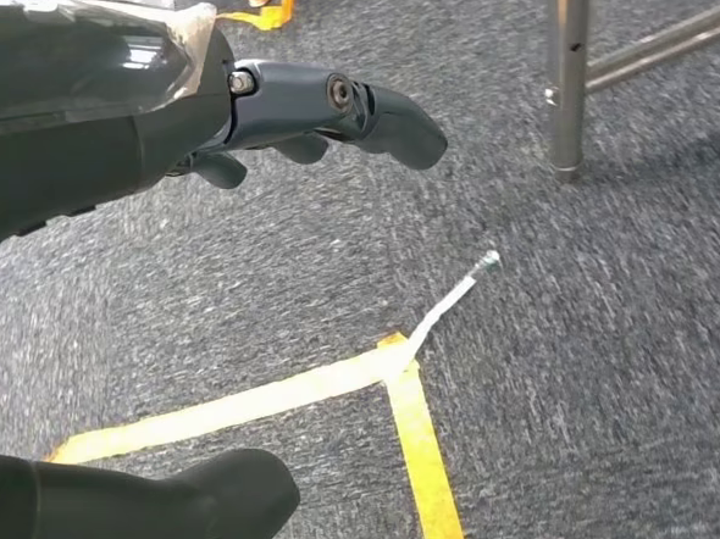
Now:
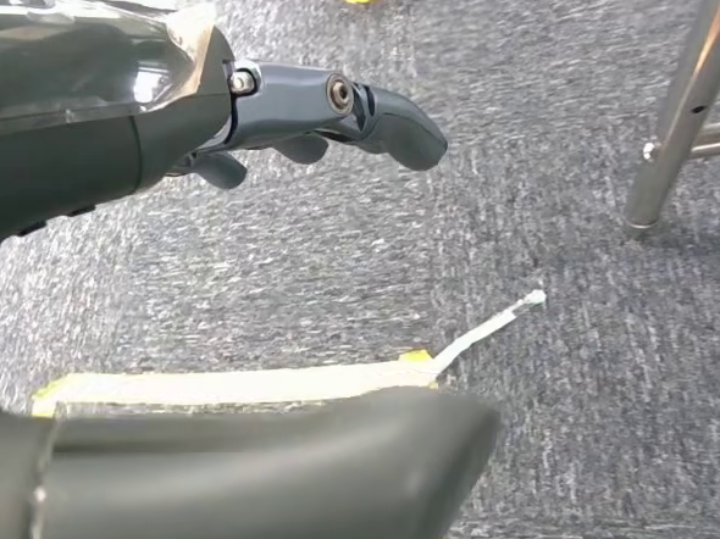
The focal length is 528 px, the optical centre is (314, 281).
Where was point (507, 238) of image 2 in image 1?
[452, 210]
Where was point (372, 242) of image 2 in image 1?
[330, 243]
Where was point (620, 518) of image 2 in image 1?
[614, 446]
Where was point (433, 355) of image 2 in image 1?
[408, 335]
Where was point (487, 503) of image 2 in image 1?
[488, 462]
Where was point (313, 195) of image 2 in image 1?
[266, 214]
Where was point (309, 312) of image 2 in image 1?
[284, 323]
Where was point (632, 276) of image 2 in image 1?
[574, 217]
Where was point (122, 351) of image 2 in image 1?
[116, 403]
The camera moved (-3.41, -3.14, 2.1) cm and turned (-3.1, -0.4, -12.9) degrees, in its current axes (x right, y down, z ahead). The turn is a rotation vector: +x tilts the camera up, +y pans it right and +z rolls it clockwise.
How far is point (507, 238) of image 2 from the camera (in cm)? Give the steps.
In image 1: (452, 210)
Lens distortion: small
Corrected for the turn = (452, 210) rotated by (3.1, 0.4, 12.9) degrees = (473, 214)
Disparity in x = 473 - 507 = -34 px
Pixels from centre = 473 - 314 = 159 px
Depth = (focal length * move right - pixels from centre * move ahead) / disparity = (528 * (-3.41) - 159 * 2.1) / (-34) = (-1800.48 - 333.9) / (-34) = -2134.38 / (-34) = 62.8 cm
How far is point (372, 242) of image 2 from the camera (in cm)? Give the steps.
In image 1: (330, 243)
Lens distortion: small
Corrected for the turn = (330, 243) rotated by (3.1, 0.4, 12.9) degrees = (345, 219)
Disparity in x = 345 - 372 = -27 px
Pixels from centre = 345 - 314 = 31 px
Depth = (focal length * move right - pixels from centre * move ahead) / disparity = (528 * (-3.41) - 31 * 2.1) / (-27) = (-1800.48 - 65.1) / (-27) = -1865.58 / (-27) = 69.1 cm
